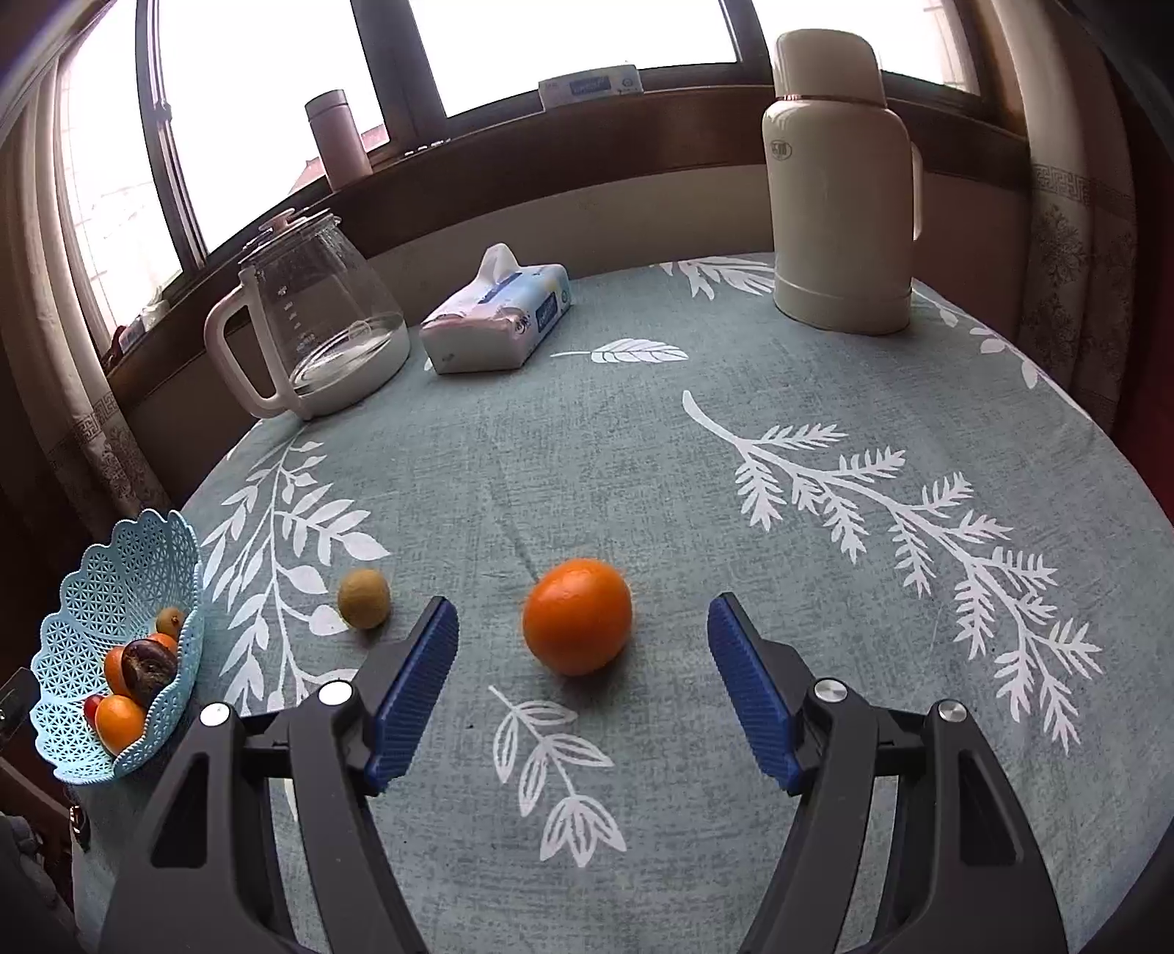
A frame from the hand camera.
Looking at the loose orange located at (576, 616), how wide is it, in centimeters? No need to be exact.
4 cm

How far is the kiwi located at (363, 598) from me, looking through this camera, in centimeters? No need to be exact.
18 cm

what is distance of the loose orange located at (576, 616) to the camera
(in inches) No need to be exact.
6 in

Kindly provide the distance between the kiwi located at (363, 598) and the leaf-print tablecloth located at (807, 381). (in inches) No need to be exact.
11 in

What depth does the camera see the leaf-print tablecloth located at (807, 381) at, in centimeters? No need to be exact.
25 cm

